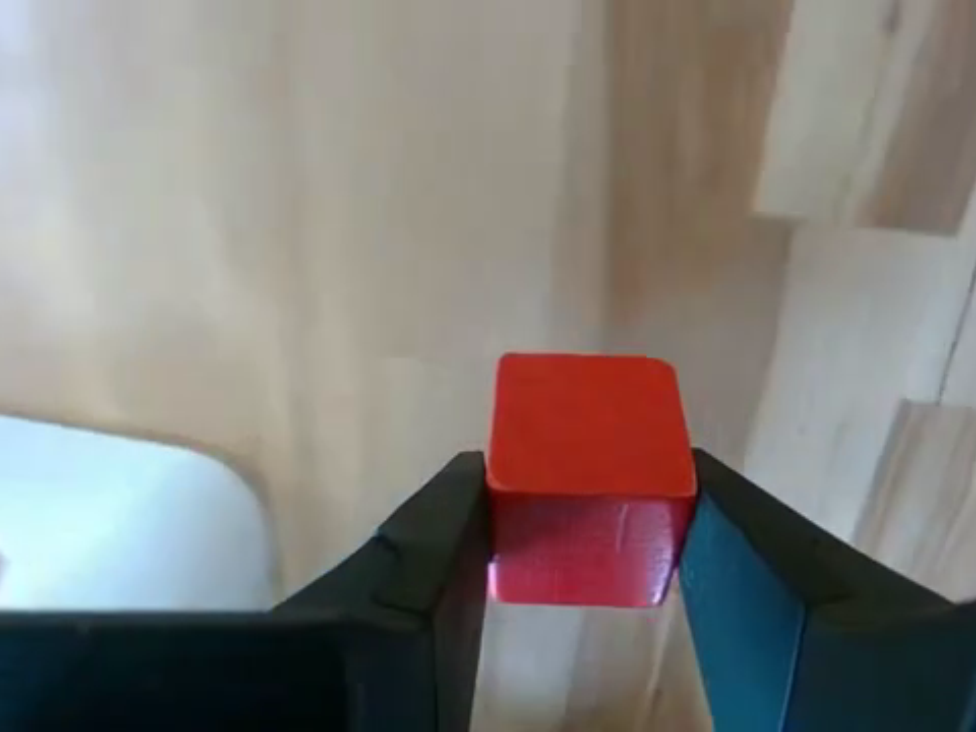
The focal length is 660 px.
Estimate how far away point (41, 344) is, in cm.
19.7
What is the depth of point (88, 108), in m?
0.163
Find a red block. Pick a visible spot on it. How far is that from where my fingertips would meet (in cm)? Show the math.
Where the fingertips would meet: at (582, 487), depth ≈ 11.0 cm
Red block: at (590, 482), depth ≈ 8.9 cm
Forward = object depth - fingertip depth = 8.9 - 11.0 = -2.1 cm
Right of the fingertips ≈ -0.1 cm
Down from the fingertips ≈ -0.4 cm
Total distance = sqrt(forward^2 + right^2 + down^2) = sqrt((-2.1)^2 + (-0.1)^2 + (-0.4)^2) = 2.1 cm
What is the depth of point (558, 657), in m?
0.214
